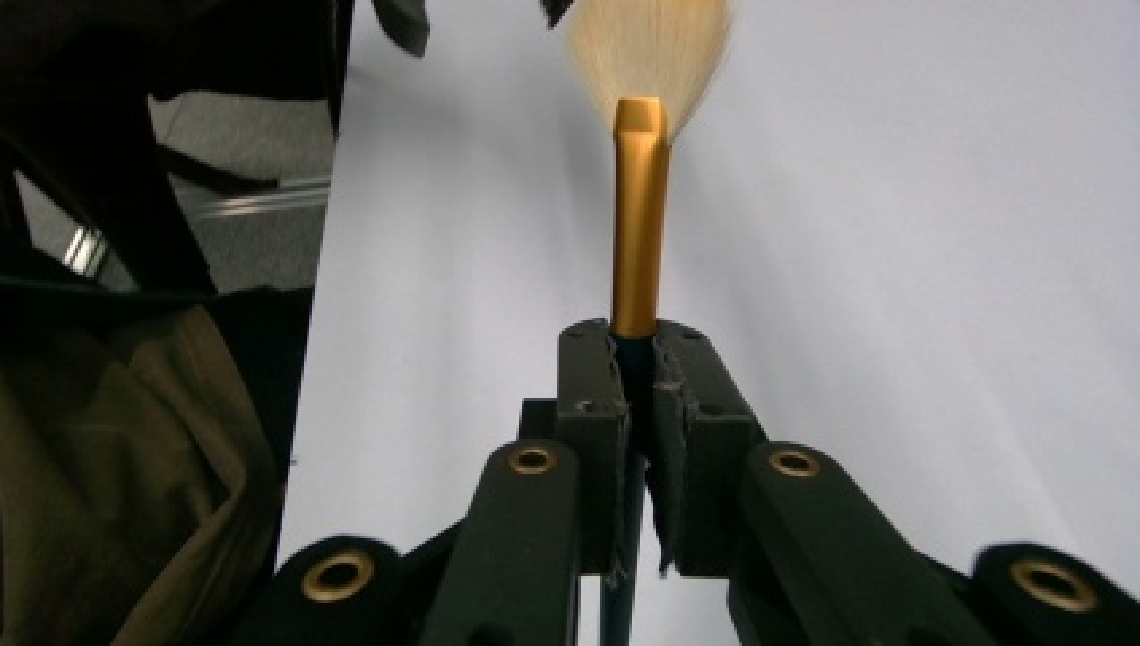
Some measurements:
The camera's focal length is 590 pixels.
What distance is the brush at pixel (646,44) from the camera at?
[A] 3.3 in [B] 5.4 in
A
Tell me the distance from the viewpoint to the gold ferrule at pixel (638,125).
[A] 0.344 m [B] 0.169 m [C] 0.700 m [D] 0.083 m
D
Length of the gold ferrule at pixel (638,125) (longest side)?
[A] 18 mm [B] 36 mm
B
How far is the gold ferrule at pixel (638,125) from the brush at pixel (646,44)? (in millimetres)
12 mm.
